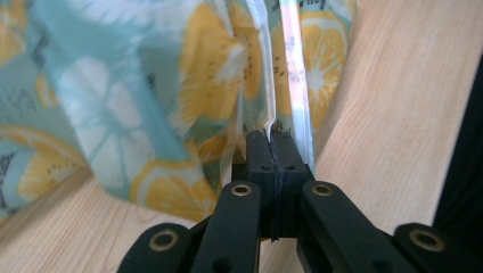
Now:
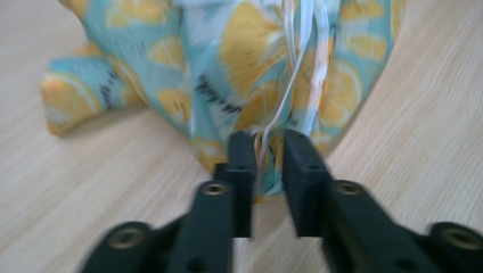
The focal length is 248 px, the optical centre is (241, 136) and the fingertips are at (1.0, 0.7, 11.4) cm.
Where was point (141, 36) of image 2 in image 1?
[9, 83]
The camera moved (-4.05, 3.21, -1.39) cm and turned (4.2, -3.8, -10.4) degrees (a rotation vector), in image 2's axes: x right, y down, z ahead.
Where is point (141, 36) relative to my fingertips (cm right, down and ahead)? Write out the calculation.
Same point in image 1: (9, 83)
Lens distortion: small
With the camera's turn undone = (9, 83) rotated by (-4.2, 3.8, 10.4) degrees = (52, 68)
Disparity in x = 52 - 141 = -89 px
Pixels from centre = 52 - 241 = -189 px
Depth = (focal length * move right - pixels from centre * move ahead) / disparity = (248 * (-4.05) - (-189) * (-1.39)) / (-89) = (-1004.4 - 262.71) / (-89) = -1267.11 / (-89) = 14.2 cm
Right of the camera = (x - centre x) * depth / focal length = (141 - 241) * 14.2 / 248 = -5.7 cm
Down from the camera = (y - centre y) * depth / focal length = (36 - 136) * 14.2 / 248 = -5.7 cm
From the fingertips = (right, down, depth) - fingertips = (-5.7, -5.7, 14.2) - (1.0, 0.7, 11.4) = (-6.7, -6.4, 2.8) cm
Is that point where the fingertips would close? no
